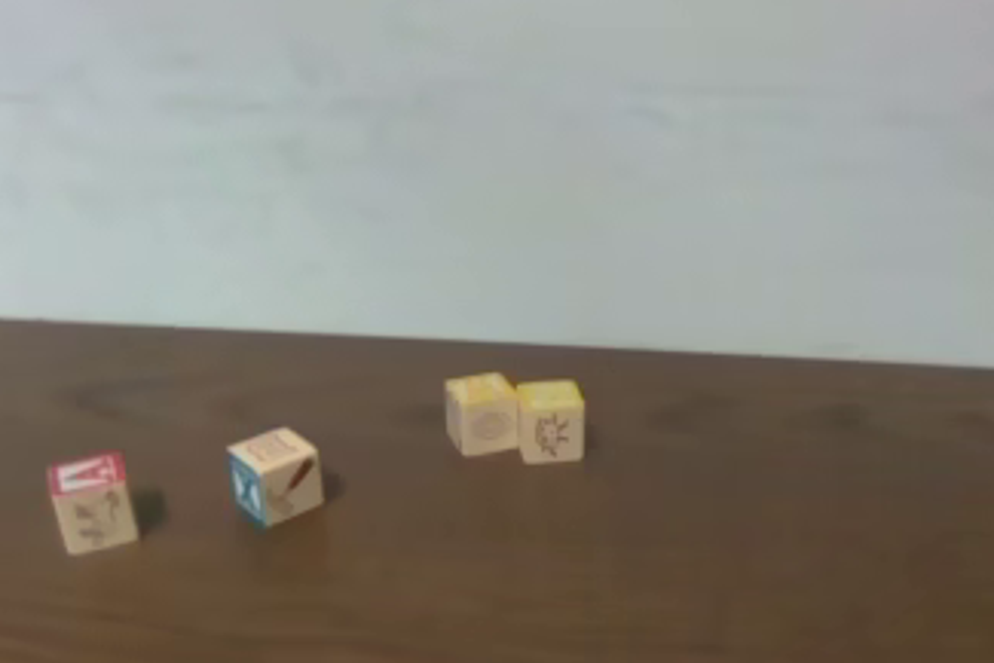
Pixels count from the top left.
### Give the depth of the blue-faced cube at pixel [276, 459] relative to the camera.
0.424 meters

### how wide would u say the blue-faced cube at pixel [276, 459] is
0.036 meters

